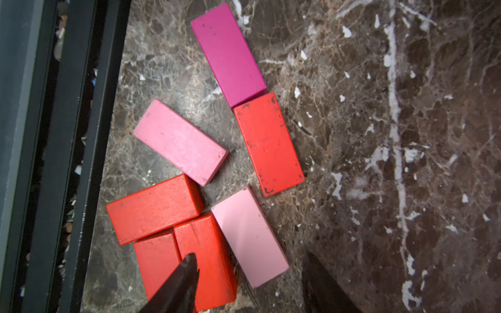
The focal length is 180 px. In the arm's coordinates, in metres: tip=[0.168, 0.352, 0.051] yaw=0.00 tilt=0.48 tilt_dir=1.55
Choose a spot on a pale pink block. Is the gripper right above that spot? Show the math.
Pale pink block: pixel (249, 238)
Going straight down, the gripper lands at: (248, 239)
Error right in the picture ~ 0.000 m
Error up in the picture ~ 0.001 m
Picture right, in the arm's axes = (cos(yaw), sin(yaw)) = (cos(0.00), sin(0.00)) = (1.000, 0.000)
Picture up, in the arm's axes = (-sin(yaw), cos(yaw)) = (0.000, 1.000)
Move = error right * picture right + error up * picture up = 0.000 * (1.000, 0.000) + 0.001 * (0.000, 1.000) = (0.000, 0.001) m
Target = tip + move = (0.168, 0.352) + (0.000, 0.001) = (0.168, 0.353) m
Length of the move = sqrt(0.000**2 + 0.001**2) = 0.001 m
Lined up (within 0.02 m)? 0.001 < 0.02, so yes
